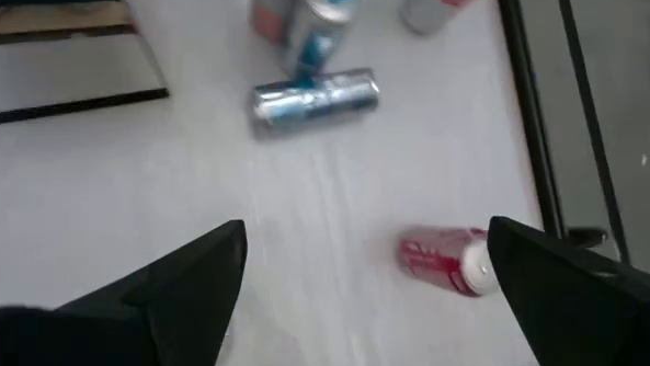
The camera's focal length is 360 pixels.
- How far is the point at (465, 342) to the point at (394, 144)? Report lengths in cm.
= 26.2
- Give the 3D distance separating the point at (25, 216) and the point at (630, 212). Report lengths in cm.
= 215.5
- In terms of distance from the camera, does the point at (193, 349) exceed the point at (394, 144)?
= no
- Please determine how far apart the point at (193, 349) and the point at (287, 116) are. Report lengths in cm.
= 30.2
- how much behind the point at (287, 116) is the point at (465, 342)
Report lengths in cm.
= 7.4
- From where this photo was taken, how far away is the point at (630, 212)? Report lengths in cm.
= 162.0
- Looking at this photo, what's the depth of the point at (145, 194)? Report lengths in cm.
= 36.3
